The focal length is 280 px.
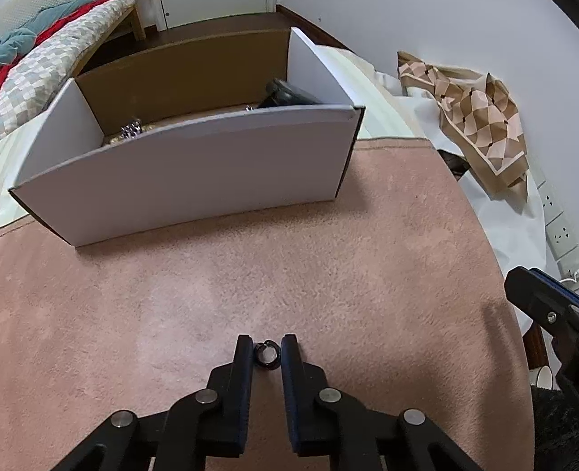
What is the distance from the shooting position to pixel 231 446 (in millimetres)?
53

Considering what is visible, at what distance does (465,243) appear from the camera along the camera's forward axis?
16.6cm

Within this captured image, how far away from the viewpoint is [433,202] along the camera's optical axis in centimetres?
18.0

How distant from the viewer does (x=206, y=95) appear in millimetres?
201

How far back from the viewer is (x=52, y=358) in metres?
0.107

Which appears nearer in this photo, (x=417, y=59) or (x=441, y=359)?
(x=441, y=359)

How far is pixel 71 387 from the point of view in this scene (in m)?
0.101

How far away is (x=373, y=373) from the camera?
0.122 meters

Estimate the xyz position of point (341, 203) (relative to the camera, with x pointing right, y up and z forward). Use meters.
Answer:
(0.033, 0.020, 0.171)

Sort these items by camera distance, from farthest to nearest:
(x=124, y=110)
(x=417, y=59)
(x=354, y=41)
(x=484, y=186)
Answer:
(x=354, y=41), (x=417, y=59), (x=484, y=186), (x=124, y=110)

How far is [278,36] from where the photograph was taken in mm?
170

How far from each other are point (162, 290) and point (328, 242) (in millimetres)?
97

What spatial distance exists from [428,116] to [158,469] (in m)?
0.800

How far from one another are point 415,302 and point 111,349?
17.1 centimetres

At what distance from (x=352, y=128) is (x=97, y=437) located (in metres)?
0.149

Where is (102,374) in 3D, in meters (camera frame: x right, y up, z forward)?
(-0.100, -0.072, 0.108)

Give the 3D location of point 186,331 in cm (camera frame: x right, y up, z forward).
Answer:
(-5.2, -4.8, 12.6)

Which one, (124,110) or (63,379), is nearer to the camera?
(63,379)

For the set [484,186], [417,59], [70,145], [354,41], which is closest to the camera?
[70,145]

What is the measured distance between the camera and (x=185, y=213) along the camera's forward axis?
0.489 ft

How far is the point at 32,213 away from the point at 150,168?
8.0 cm

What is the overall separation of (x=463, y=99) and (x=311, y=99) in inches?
27.20
